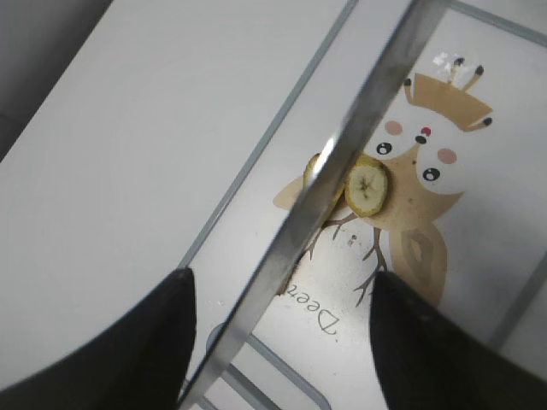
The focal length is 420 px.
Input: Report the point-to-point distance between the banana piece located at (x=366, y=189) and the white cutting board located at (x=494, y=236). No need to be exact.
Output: 92 mm.
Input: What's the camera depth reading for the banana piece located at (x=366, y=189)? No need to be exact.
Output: 292 mm.
